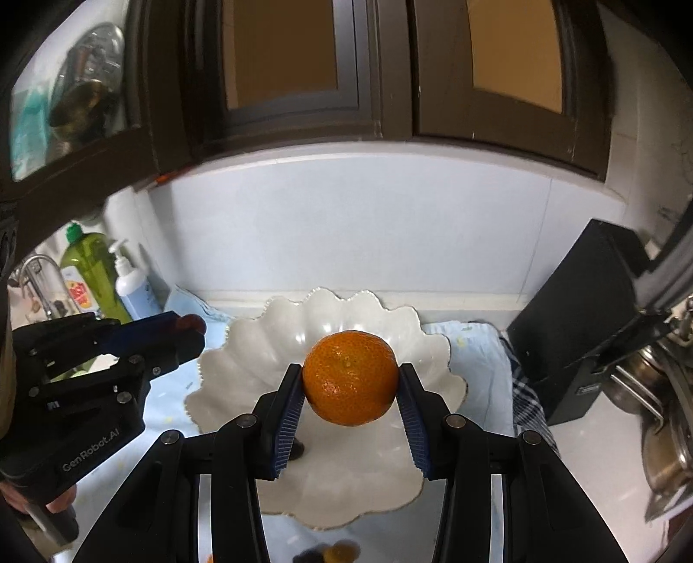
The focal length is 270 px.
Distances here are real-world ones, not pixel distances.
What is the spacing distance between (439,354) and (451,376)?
0.031 metres

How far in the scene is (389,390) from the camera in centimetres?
10.4

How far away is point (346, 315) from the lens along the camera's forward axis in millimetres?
345

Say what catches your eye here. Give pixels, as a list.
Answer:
- bench [584,455]
- tap [31,277]

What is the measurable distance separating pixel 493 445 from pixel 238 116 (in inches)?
19.80

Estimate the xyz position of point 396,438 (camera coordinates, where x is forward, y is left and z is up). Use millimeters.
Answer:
(242, -47, -143)

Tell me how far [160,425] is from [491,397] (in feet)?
1.352

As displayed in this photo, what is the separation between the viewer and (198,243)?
0.333 m

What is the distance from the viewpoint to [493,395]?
26.8 centimetres

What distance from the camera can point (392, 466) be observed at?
8.40 inches

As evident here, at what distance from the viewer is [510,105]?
238mm

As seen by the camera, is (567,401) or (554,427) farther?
(554,427)

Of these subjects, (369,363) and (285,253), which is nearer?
(369,363)

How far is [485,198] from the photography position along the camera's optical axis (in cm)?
26.9

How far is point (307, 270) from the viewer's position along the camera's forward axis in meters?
0.353

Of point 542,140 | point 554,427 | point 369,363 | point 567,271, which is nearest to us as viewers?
point 369,363

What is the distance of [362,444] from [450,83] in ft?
1.419

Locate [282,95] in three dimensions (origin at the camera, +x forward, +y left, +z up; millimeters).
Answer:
(325, 108, 323)
